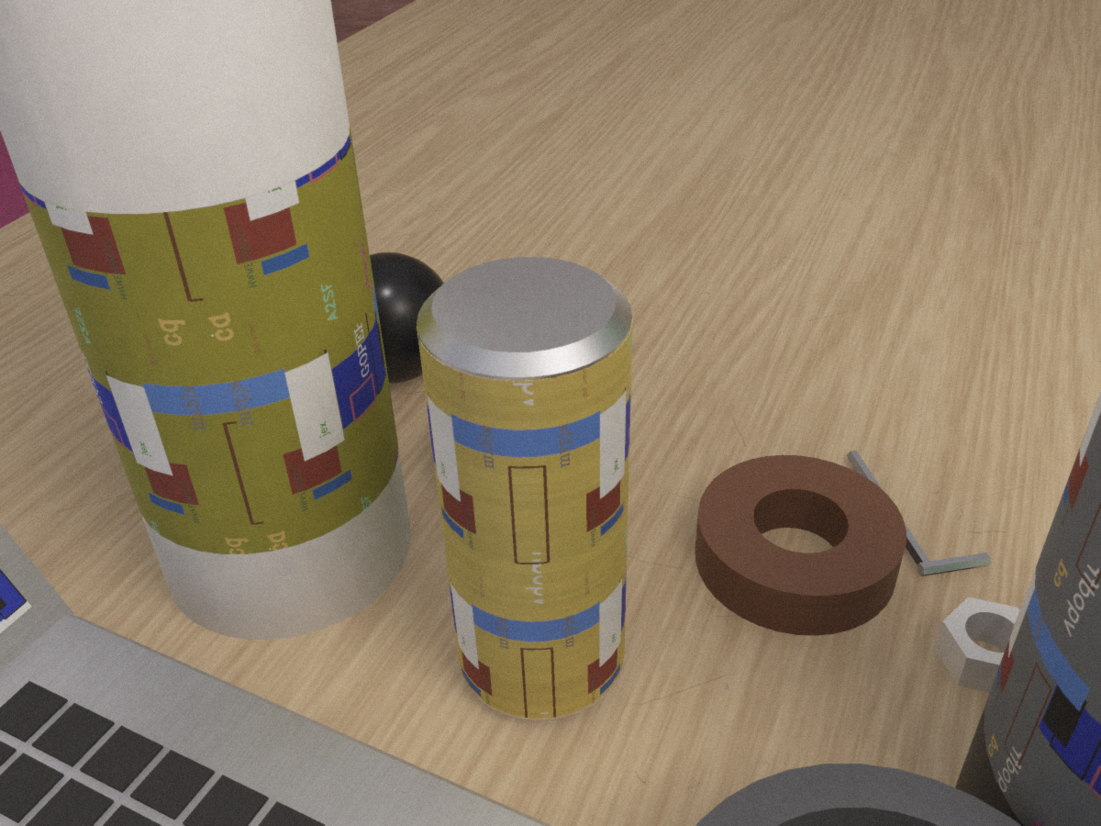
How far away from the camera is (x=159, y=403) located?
281mm

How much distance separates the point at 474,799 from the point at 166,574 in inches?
5.33

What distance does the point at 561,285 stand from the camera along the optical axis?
25.4 cm

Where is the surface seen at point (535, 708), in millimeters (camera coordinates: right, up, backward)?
(-4, -88, -303)

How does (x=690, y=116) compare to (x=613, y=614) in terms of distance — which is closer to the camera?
(x=613, y=614)

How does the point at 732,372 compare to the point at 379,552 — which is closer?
the point at 379,552

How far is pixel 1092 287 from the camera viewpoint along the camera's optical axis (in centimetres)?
50.4

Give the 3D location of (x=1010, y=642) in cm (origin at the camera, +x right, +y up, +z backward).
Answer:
(11.1, -5.5, -24.5)

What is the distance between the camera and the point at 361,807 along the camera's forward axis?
0.276 m

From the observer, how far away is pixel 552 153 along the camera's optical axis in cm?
65.3

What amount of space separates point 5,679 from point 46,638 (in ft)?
0.057

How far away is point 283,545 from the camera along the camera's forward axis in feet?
1.037

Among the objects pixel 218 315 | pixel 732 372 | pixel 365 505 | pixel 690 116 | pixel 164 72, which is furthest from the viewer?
pixel 690 116

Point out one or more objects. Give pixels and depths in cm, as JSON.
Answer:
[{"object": "can", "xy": [532, 477], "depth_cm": 24.8}, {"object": "hex key", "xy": [915, 547], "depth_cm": 35.9}]

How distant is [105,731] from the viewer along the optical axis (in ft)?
0.975

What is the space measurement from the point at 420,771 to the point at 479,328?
0.425ft

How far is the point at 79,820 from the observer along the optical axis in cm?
27.4

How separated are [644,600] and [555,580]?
86 millimetres
